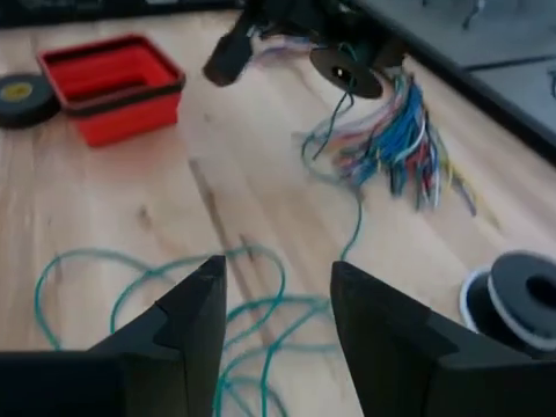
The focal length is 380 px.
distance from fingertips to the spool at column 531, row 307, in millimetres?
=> Approximately 215 mm.
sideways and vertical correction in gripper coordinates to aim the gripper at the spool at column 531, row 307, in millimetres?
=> Right by 169 mm and down by 84 mm.
